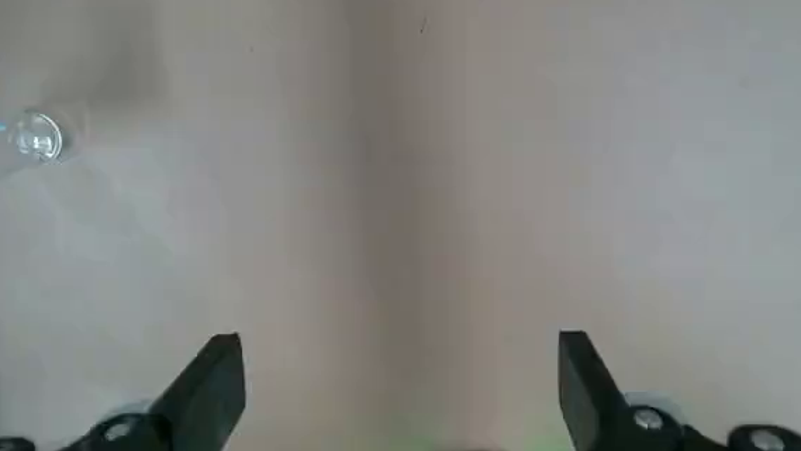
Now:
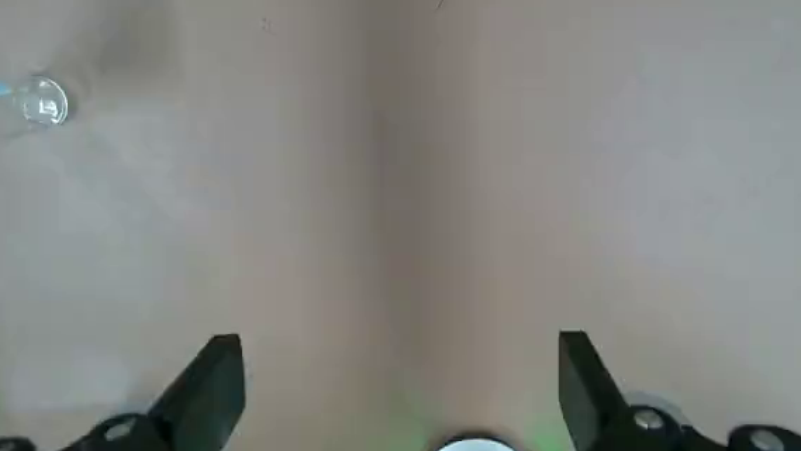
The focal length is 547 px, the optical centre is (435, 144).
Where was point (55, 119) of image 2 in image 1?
[50, 153]
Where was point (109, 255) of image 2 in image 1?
[104, 285]
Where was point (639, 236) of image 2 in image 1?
[630, 250]
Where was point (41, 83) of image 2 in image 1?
[35, 119]
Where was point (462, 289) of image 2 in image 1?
[455, 309]
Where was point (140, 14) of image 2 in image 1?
[129, 48]
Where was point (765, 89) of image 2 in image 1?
[748, 100]
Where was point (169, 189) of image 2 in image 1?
[162, 218]
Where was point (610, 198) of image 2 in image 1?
[599, 213]
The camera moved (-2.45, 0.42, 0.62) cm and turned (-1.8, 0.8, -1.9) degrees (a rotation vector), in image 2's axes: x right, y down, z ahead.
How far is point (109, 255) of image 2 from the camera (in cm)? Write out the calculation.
Same point in image 1: (104, 285)
Lens distortion: small
Corrected for the turn = (104, 285) rotated by (1.8, -0.8, 1.9) degrees = (92, 257)
Shift in x = 92 - 109 = -17 px
Pixels from centre = 92 - 435 = -343 px
Depth = (focal length × move right - pixels from centre × move ahead) / shift = (547 × (-2.45) - (-343) × 0.62) / (-17) = (-1340.15 - (-212.66)) / (-17) = -1127.49 / (-17) = 66.3 cm
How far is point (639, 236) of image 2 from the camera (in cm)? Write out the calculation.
Same point in image 1: (630, 250)
Lens distortion: small
Corrected for the turn = (630, 250) rotated by (1.8, -0.8, 1.9) degrees = (617, 238)
Shift in x = 617 - 639 = -22 px
Pixels from centre = 617 - 435 = 182 px
Depth = (focal length × move right - pixels from centre × move ahead) / shift = (547 × (-2.45) - 182 × 0.62) / (-22) = (-1340.15 - 112.84) / (-22) = -1452.99 / (-22) = 66.0 cm
